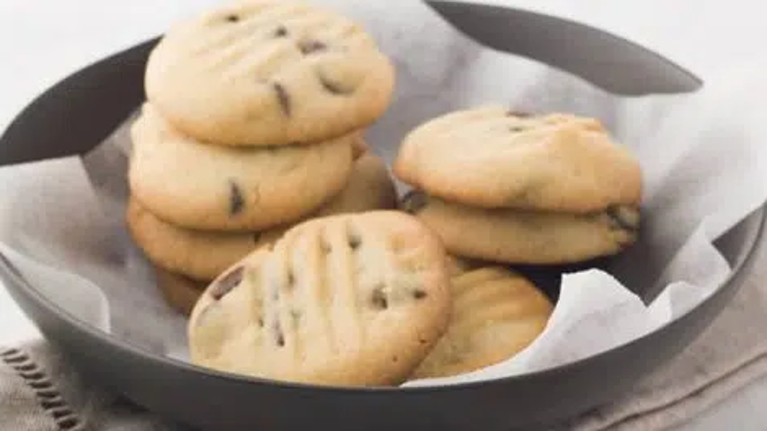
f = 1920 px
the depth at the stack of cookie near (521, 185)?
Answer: 47.3 centimetres
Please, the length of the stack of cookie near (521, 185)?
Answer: 6.2 centimetres
